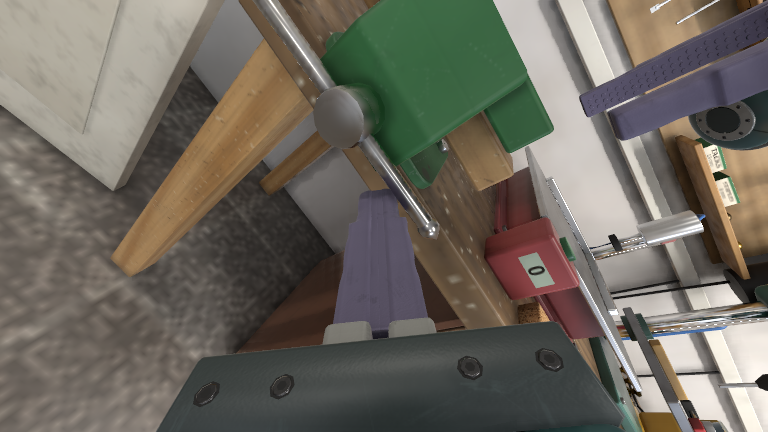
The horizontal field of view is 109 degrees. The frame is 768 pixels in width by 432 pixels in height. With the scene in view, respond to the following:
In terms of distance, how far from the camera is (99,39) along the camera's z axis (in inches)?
19.36

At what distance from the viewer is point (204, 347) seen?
80.6cm

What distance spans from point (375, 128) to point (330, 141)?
0.025 meters

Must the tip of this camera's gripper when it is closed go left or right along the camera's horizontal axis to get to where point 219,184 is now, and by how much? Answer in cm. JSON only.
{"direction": "left", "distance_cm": 25.5}

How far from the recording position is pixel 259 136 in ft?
1.168

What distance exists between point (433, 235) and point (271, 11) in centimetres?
13.6

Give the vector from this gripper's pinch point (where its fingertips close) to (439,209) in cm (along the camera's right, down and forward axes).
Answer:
(6.6, 0.1, 14.0)

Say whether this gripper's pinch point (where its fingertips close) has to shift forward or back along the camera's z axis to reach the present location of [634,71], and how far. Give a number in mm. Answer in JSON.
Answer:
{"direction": "forward", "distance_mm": 22}

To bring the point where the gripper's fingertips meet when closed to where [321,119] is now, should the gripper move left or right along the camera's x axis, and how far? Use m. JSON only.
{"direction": "left", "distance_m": 0.028}

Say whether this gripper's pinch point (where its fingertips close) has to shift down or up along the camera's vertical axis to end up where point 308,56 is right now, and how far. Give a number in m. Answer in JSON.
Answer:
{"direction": "up", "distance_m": 0.069}

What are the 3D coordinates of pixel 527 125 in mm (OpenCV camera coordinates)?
(83, -52, 160)

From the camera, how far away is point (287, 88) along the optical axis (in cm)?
31.0

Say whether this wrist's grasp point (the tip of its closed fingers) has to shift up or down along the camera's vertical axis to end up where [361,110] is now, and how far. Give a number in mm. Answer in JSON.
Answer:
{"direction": "up", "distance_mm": 41}

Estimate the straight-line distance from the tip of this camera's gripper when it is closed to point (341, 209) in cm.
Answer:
104.3

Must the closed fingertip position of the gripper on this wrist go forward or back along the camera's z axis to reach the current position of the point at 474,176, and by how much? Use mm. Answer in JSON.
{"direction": "forward", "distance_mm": 44}

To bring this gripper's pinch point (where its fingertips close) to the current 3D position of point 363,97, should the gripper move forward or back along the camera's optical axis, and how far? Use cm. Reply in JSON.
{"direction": "back", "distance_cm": 3.6}

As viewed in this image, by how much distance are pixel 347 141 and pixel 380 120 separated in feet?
0.078

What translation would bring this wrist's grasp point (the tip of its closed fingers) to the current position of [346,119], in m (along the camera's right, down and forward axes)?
(-0.015, -0.038, -0.036)

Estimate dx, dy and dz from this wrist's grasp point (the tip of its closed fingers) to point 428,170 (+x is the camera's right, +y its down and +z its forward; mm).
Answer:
(50, -40, 122)

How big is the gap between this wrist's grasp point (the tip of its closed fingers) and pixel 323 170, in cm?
101.1
